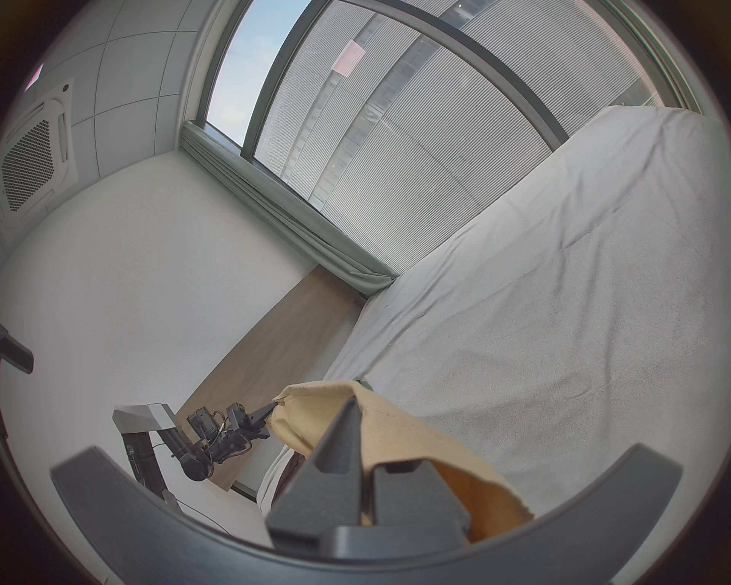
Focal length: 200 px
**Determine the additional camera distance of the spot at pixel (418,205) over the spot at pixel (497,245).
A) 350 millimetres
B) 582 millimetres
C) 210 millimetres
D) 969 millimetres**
B

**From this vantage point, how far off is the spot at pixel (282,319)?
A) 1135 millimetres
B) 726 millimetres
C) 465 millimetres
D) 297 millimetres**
A

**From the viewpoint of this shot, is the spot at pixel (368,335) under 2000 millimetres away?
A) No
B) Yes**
B

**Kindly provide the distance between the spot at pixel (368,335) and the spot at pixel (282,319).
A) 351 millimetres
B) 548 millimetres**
B

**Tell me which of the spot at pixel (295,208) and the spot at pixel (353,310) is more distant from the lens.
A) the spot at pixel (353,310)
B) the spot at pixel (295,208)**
A

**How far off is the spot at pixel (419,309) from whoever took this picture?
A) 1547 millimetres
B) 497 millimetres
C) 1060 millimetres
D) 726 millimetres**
D

